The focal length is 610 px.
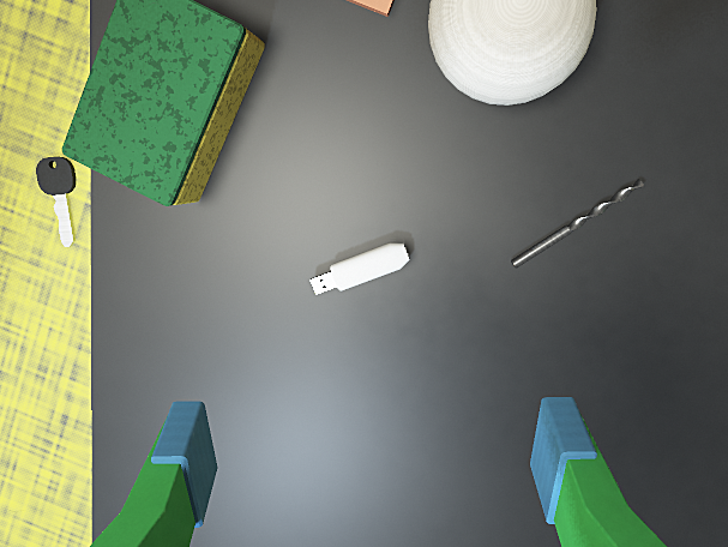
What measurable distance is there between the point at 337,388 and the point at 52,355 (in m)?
0.158

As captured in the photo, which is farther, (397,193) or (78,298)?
(78,298)

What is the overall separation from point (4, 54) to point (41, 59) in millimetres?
20

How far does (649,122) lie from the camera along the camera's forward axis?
28.5cm

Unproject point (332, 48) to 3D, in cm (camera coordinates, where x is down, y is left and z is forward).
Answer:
(-10.7, 1.5, 29.4)

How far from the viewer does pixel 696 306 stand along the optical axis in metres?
0.297

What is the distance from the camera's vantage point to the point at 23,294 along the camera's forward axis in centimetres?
33.2

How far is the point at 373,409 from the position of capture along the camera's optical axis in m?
0.322

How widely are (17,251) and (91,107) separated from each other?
105 millimetres

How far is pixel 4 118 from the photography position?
317 mm

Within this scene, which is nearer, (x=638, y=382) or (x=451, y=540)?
(x=638, y=382)

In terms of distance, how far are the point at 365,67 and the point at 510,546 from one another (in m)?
0.258

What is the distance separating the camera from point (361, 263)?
0.298m

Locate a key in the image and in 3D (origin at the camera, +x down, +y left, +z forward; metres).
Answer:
[59, 190], at (-0.043, 0.157, 0.317)

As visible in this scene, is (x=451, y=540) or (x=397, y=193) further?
(x=451, y=540)

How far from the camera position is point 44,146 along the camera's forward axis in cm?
31.7

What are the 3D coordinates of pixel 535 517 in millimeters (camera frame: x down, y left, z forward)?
(129, -91, 323)

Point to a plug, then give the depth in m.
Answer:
(362, 268), 0.298 m

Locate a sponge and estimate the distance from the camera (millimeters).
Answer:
(162, 95), 268 millimeters

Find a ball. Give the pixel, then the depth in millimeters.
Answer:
(510,41), 226 millimeters

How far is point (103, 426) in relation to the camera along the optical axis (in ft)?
1.115
